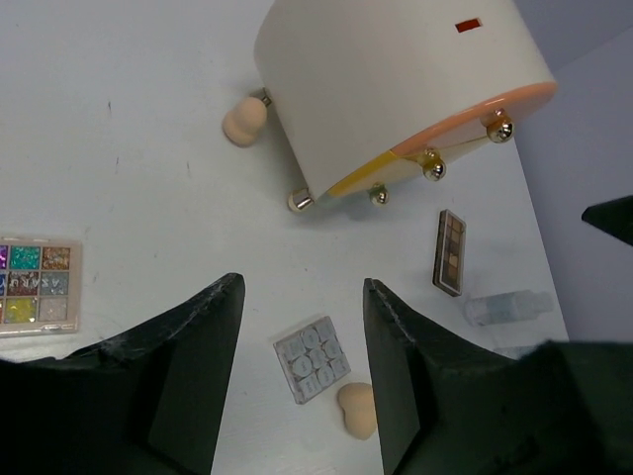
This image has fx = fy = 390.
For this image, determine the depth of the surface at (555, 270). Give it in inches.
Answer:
32.0 in
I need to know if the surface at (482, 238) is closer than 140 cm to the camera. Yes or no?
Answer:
yes
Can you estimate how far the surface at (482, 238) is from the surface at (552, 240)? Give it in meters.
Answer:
0.271 m
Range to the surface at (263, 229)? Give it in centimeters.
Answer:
41.3 cm
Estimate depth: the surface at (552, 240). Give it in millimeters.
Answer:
820 mm
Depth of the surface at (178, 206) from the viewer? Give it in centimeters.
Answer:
36.5 cm
